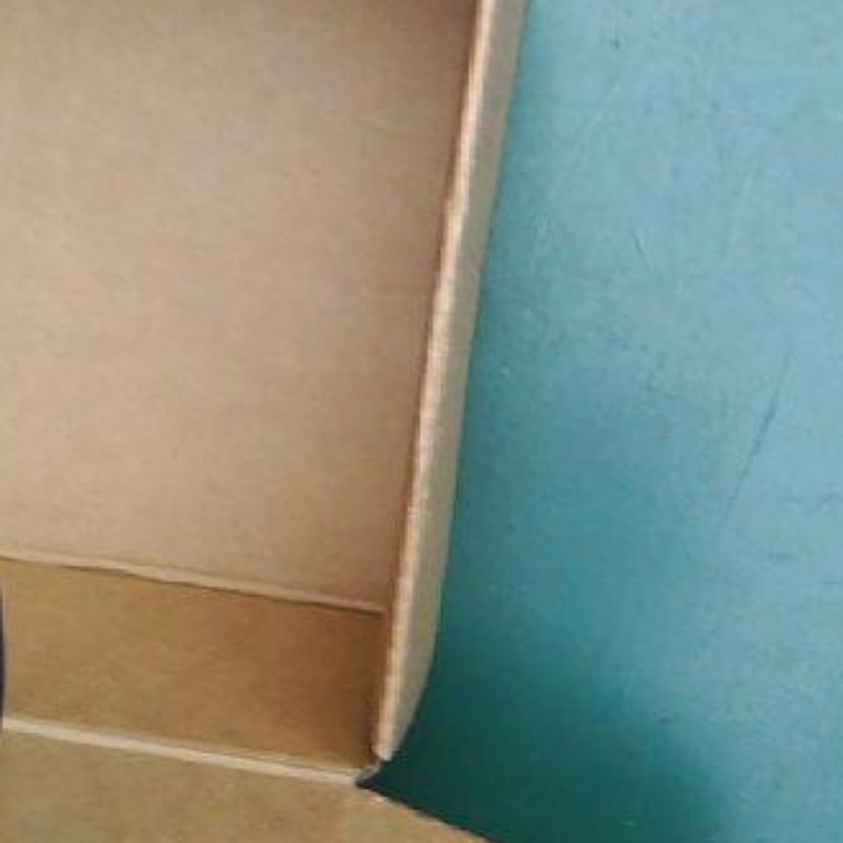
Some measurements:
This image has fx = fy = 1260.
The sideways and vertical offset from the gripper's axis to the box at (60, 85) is 10.1 centimetres to the left and 0.5 centimetres up.
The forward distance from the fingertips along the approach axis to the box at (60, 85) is 23.9 centimetres.
